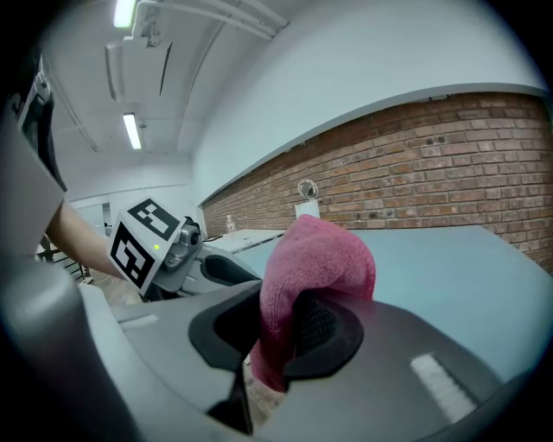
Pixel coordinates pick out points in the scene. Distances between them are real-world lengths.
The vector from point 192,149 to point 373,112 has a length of 4.44 meters.
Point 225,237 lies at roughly 1.24 meters from the camera.
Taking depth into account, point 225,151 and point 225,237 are 1.16 meters apart.
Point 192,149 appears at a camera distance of 3.27 meters.
